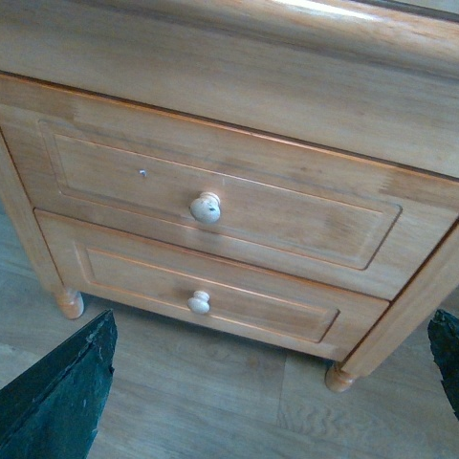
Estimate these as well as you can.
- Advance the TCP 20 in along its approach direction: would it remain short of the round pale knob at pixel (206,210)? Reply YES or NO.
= NO
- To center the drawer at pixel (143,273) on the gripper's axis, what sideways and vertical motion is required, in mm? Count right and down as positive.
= [-112, 185]
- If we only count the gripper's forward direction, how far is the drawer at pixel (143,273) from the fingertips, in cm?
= 27.5
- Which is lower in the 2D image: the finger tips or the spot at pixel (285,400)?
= the spot at pixel (285,400)
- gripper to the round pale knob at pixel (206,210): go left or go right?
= left
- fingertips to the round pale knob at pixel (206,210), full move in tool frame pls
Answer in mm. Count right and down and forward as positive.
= [-32, 69, 201]
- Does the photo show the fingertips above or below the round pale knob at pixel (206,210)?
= below
